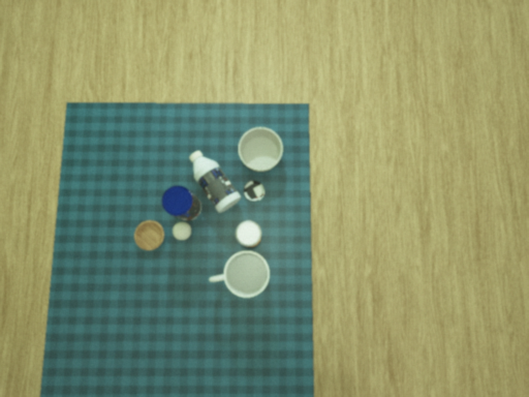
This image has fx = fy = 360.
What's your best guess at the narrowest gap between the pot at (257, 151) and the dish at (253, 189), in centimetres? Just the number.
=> 2
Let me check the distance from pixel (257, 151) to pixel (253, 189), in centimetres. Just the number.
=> 10
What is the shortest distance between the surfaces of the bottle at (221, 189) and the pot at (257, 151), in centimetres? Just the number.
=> 5
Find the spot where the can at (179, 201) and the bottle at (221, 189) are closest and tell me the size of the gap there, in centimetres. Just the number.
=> 2
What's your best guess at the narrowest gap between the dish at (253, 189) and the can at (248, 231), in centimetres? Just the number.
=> 6
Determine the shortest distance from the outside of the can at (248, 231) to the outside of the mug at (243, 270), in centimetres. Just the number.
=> 1
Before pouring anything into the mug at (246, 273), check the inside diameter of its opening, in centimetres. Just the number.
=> 9
